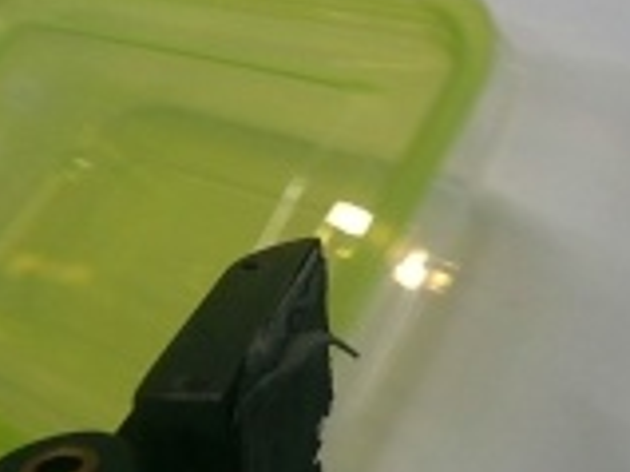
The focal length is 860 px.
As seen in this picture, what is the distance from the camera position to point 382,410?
0.175m

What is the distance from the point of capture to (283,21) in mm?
245

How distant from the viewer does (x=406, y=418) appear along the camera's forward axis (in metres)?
0.172

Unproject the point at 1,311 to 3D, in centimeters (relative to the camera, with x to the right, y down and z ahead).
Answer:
(-7.7, 1.9, 23.6)

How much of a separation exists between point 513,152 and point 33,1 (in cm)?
18.0

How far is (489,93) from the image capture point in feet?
0.677

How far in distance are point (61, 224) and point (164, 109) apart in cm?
4.1

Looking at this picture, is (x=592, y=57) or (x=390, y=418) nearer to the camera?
(x=390, y=418)

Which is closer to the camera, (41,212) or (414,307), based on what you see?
(414,307)

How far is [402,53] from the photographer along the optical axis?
22.1 cm

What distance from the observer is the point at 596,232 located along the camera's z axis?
17.4cm

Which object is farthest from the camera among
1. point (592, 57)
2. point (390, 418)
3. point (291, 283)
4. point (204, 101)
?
point (204, 101)

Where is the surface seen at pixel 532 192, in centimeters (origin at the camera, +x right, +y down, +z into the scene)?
(4.8, -1.0, 18.6)

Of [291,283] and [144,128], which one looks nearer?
[291,283]

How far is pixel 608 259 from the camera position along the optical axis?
0.169m

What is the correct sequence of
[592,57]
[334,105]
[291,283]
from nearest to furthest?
[291,283] < [592,57] < [334,105]

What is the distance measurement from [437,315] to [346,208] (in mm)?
37

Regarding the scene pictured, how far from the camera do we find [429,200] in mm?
197

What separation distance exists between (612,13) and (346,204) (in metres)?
0.080

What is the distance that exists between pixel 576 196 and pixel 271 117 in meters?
0.086

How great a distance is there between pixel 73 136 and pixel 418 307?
0.406 ft

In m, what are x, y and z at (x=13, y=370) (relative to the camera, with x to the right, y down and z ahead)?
(-0.071, 0.033, 0.224)

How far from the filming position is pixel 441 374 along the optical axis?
0.173 metres
